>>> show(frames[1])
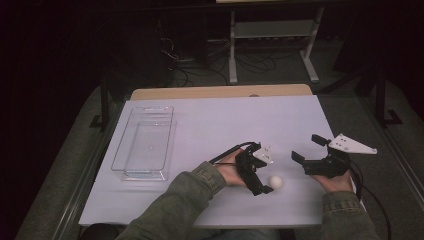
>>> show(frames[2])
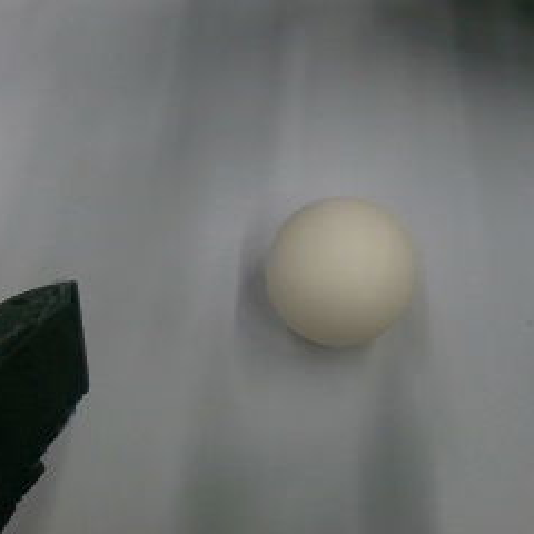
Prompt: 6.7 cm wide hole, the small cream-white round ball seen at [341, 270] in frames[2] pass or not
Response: yes

